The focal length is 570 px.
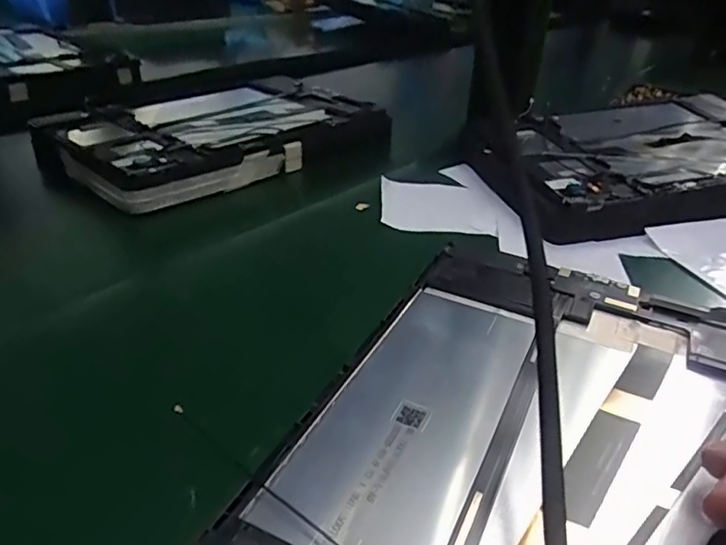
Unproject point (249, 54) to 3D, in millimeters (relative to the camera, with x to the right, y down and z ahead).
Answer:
(-241, -466, 1244)

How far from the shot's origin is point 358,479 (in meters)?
0.166

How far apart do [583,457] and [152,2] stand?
42.12 inches

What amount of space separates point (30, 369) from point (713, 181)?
0.453 meters

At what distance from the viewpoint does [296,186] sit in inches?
17.71

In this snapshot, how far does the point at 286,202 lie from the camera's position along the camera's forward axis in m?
0.438

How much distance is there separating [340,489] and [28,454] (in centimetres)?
29.0

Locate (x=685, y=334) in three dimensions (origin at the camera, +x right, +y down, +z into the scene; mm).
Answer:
(131, 25, 223)

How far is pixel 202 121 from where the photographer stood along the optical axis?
460 mm

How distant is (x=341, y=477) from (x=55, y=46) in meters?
0.665

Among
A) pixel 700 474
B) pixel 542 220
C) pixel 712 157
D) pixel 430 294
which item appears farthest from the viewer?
pixel 712 157

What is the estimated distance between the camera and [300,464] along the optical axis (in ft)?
0.556

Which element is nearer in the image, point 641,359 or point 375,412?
point 375,412

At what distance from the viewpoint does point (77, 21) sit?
0.861m

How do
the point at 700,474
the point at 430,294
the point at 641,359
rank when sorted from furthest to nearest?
the point at 430,294 → the point at 641,359 → the point at 700,474

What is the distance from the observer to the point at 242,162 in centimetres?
40.6

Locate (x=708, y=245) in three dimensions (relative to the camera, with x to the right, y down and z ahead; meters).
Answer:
(0.216, -0.017, 0.343)

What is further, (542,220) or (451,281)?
(542,220)

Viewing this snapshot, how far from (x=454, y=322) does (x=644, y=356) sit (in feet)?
0.244

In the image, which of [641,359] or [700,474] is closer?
[700,474]

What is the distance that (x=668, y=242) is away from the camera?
341mm

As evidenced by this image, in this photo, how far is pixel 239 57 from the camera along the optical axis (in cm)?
126.2

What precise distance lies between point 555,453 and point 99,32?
0.912 m
